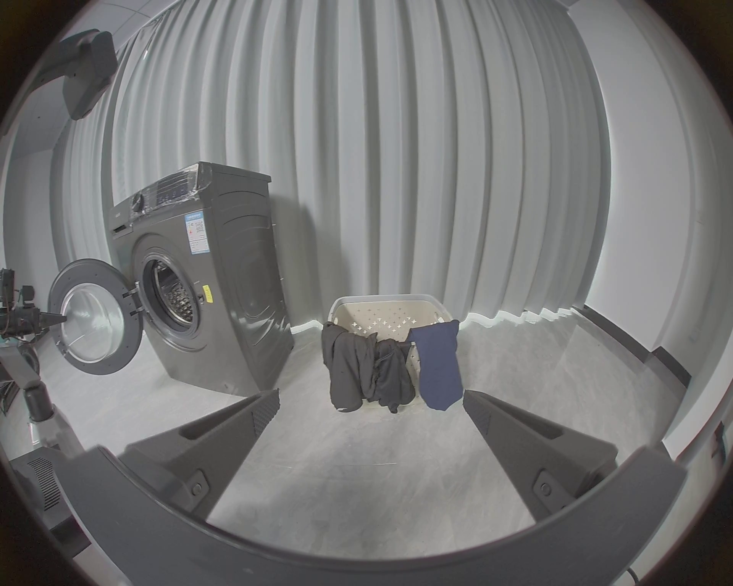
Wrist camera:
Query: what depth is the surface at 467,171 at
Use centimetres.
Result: ~84.2 centimetres.
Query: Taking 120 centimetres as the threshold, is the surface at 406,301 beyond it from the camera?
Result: No.
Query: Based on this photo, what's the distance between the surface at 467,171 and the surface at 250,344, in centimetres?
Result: ~123.0 centimetres.
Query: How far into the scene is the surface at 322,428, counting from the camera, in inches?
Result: ~23.6 inches.
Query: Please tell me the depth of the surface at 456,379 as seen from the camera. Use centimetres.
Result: ~50.8 centimetres.
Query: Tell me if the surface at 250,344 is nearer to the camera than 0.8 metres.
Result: Yes.
